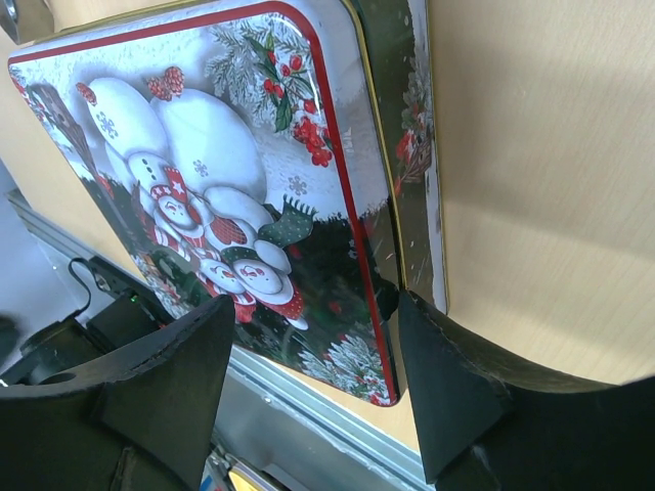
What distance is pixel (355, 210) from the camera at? ~11.8 cm
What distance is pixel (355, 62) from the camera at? ~10.2 cm
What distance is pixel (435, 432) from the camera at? ~9.8 cm
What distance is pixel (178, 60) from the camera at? ~11.7 cm
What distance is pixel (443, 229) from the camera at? ~18.4 cm
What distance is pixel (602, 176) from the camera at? ~13.4 cm
